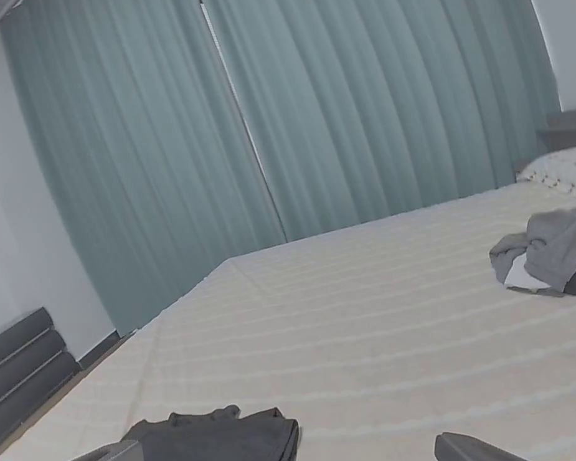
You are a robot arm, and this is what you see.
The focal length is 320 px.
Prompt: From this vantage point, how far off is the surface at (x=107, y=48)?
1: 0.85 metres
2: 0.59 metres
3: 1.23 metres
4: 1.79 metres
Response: 4

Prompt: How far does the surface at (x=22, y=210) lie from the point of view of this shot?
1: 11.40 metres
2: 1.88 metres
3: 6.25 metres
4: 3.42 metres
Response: 2

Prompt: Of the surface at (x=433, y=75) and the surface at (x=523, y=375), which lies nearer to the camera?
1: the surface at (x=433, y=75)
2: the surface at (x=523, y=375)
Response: 2

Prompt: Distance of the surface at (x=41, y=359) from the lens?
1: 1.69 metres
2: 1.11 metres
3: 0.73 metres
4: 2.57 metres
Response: 1

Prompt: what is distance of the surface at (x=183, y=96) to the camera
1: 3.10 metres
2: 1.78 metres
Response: 2

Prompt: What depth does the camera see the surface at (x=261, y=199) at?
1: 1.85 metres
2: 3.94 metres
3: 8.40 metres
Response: 1

